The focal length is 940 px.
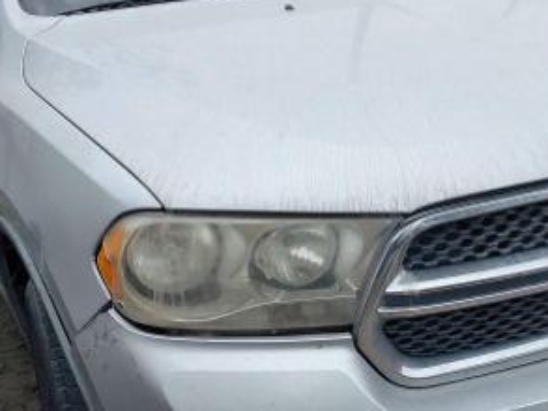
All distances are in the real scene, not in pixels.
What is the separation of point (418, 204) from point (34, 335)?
1.04 meters

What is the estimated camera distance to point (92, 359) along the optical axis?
1.72 meters

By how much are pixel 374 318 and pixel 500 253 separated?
0.83 feet

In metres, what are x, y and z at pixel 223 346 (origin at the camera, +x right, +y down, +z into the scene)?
(-0.08, 0.23, 1.59)

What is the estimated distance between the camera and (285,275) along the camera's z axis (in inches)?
63.2

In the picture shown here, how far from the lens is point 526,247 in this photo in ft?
5.37

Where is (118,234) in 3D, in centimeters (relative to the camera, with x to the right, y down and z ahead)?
(-26, 5, 166)

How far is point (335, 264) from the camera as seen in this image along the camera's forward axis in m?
1.59

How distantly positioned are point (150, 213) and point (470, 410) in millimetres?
636

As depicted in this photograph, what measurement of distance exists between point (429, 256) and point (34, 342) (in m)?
1.03

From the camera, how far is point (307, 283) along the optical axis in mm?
1599

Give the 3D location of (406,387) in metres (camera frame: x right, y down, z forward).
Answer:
(0.23, 0.31, 1.59)

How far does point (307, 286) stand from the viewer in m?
1.60

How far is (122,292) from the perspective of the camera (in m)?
1.66

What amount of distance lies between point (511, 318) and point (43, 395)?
1117 millimetres

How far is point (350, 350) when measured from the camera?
1582 millimetres

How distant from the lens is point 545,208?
64.5 inches

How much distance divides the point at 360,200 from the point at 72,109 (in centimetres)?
74
